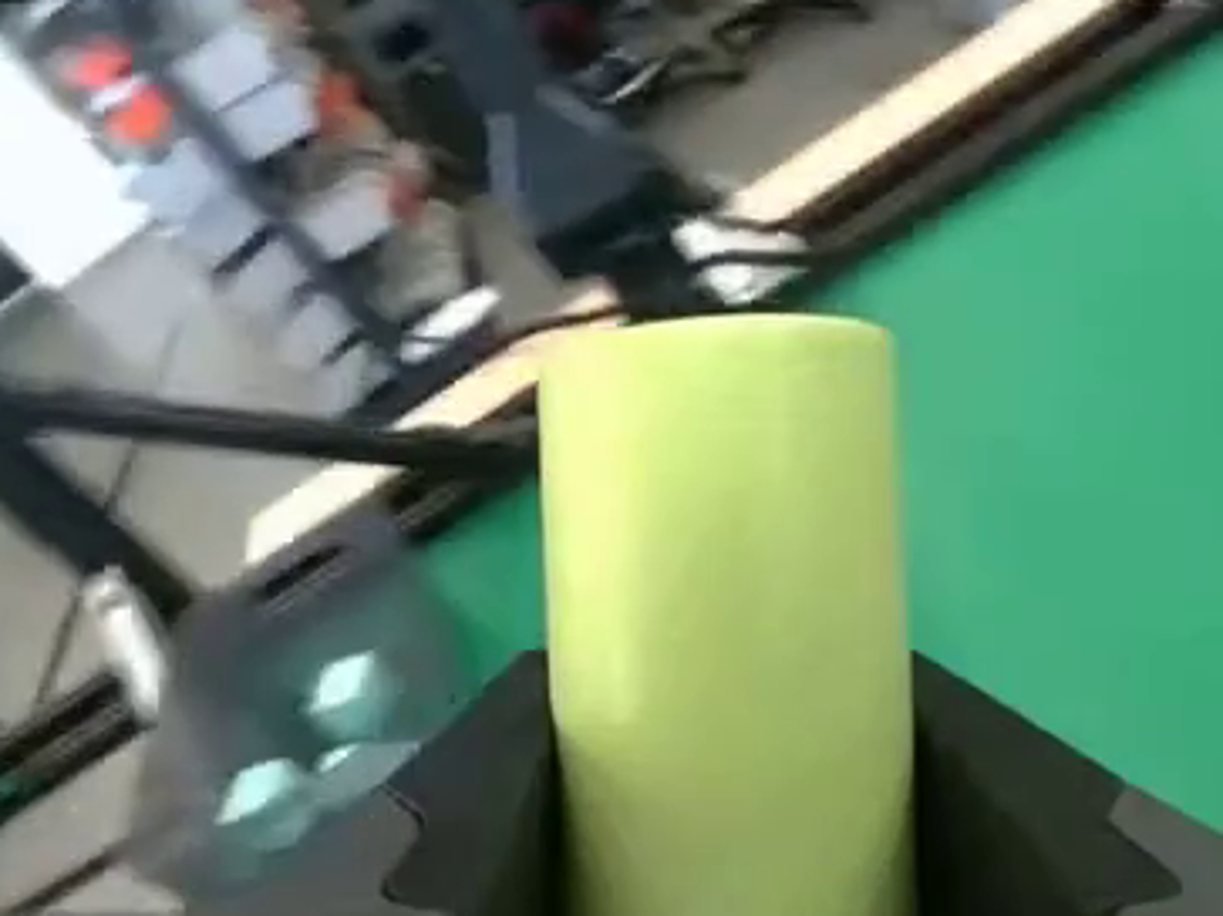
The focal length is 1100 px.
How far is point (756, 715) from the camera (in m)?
0.073
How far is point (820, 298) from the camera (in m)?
0.619
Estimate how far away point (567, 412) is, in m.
0.077
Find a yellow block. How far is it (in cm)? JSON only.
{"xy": [719, 439], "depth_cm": 7.2}
